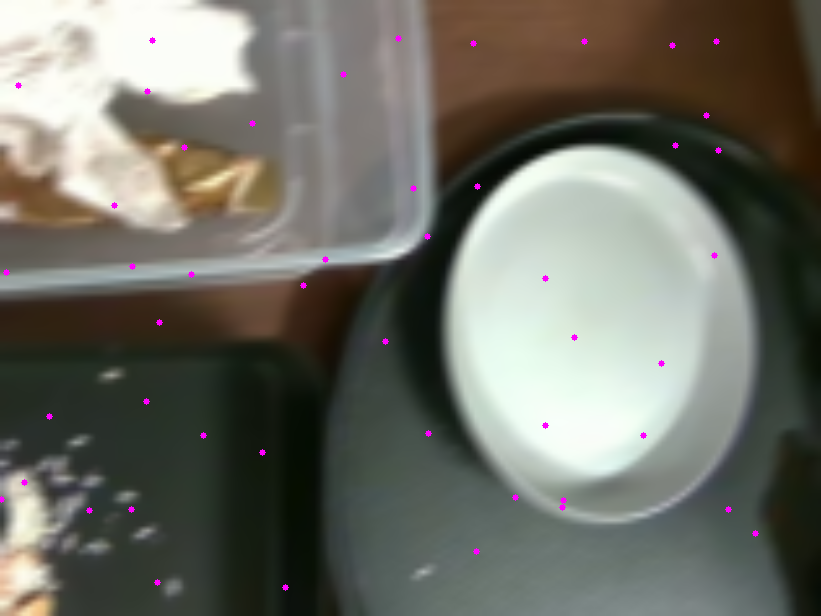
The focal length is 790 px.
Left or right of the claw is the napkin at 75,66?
Left
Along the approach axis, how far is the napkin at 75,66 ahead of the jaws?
Roughly 23.1 cm
